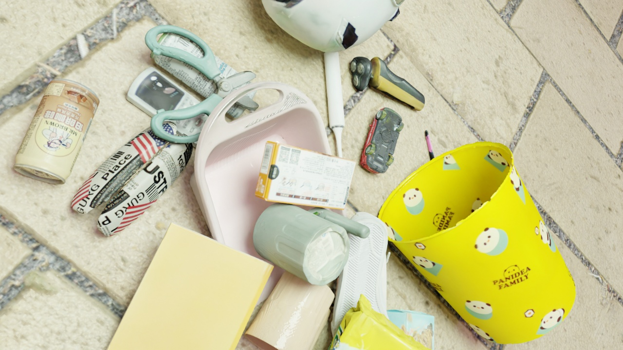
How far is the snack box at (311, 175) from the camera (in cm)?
61.3
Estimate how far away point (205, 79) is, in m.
0.607
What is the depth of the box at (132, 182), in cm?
56.3
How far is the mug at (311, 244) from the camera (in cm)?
58.7
